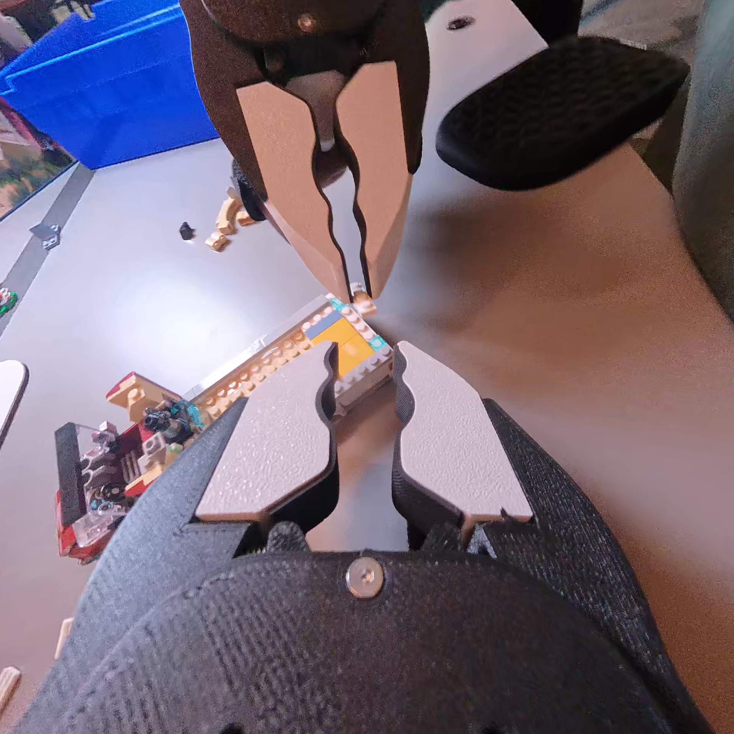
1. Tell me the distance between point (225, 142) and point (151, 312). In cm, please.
19.2 cm.
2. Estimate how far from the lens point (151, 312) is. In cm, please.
26.2 cm.
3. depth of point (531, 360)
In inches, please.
6.8 in.
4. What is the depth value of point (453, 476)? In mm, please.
71 mm.
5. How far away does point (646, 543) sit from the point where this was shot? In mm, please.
127 mm.
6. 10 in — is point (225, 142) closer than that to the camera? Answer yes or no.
Yes.
